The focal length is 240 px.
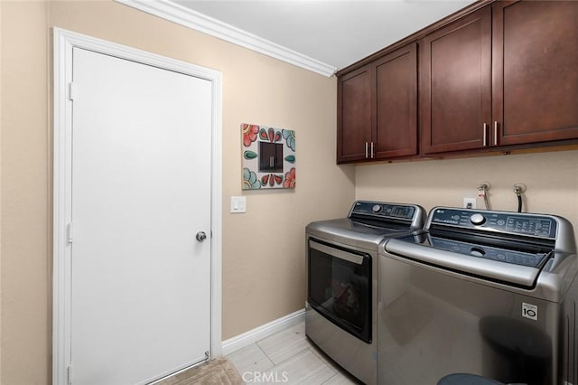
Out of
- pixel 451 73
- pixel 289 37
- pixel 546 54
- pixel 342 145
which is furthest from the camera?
pixel 342 145

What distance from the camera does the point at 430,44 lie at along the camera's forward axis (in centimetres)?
175

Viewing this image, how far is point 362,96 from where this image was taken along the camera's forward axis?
7.42ft

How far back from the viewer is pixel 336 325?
173cm

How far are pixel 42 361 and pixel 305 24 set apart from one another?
2.57 m

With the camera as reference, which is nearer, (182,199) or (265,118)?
(182,199)

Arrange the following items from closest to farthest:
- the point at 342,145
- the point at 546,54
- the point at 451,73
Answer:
the point at 546,54, the point at 451,73, the point at 342,145

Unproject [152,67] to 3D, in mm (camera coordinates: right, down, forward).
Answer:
(-882, -806, 1573)

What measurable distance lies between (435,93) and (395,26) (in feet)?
1.89

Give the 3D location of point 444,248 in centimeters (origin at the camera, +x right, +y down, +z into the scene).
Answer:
(80, 29, 125)

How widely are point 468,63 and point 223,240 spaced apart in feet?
6.76

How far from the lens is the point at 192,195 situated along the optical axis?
5.68ft

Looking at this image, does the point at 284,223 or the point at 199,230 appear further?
the point at 284,223

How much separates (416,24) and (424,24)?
0.05m

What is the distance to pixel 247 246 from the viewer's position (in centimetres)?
200

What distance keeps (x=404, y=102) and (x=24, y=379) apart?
2676mm

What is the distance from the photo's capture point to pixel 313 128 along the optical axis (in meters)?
2.39

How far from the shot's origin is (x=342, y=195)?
103 inches

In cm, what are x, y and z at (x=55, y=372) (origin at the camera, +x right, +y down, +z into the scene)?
(-126, 97, 131)

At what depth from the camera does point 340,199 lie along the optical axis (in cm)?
260

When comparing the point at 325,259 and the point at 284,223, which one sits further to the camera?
the point at 284,223

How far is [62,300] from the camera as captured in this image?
132 centimetres

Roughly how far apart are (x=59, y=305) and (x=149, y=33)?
1.68 meters
